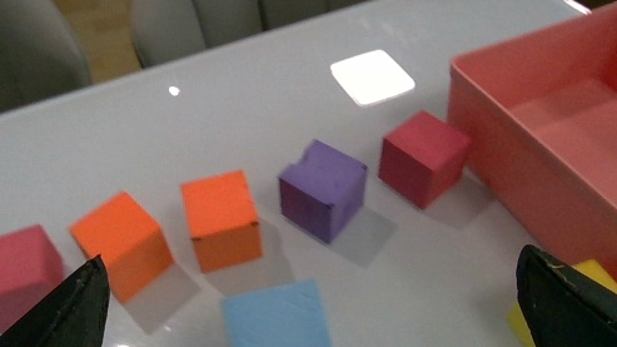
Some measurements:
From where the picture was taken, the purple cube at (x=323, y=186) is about 439 millimetres away.
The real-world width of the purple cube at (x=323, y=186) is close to 79 millimetres.
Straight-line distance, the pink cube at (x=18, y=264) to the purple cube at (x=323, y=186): 262 millimetres.
